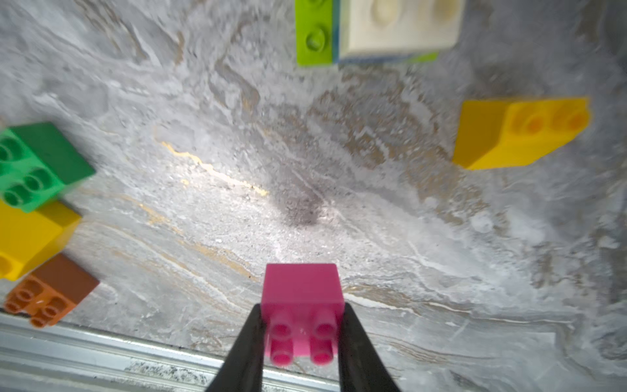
How wide is the pink brick near (301, 297) where the fingers would close on it?
A. 2.0 centimetres
B. 6.8 centimetres
C. 3.0 centimetres
D. 4.5 centimetres
C
Give me the depth of the pink brick near (301, 297).
A. 8.3 centimetres
B. 15.9 centimetres
A
How far into the scene is the small yellow plastic lego brick near (510, 132), counting from the camera?
A. 36.3 centimetres
B. 9.3 centimetres
C. 4.7 centimetres
D. 18.4 centimetres
B
